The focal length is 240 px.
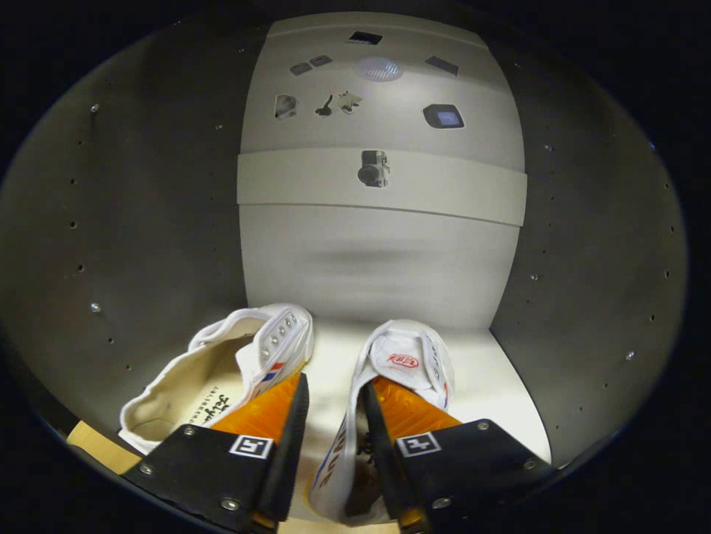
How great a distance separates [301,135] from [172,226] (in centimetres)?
17.9

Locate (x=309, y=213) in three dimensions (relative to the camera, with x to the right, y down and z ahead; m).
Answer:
(-0.049, -0.068, 0.259)

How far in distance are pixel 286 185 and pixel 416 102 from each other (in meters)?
0.193

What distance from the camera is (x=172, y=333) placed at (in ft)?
0.550

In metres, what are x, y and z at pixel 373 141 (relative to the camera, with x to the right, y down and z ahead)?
(0.023, -0.157, 0.232)

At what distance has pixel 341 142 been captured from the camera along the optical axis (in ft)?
0.770

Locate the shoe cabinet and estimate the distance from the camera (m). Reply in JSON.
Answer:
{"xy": [147, 223], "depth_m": 0.135}

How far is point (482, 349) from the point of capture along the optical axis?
24.1 cm

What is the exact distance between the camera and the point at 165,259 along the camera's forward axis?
0.162m

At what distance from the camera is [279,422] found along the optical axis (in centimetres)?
8.3

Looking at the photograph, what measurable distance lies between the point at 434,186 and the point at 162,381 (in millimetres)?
309

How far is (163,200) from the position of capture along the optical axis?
149mm

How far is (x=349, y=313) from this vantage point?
0.970 feet

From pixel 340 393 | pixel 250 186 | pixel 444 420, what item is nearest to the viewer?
pixel 444 420

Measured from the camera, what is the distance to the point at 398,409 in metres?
0.096

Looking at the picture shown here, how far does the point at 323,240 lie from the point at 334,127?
6.01 inches

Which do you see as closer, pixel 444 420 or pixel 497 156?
pixel 444 420

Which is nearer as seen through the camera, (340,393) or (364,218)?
(340,393)
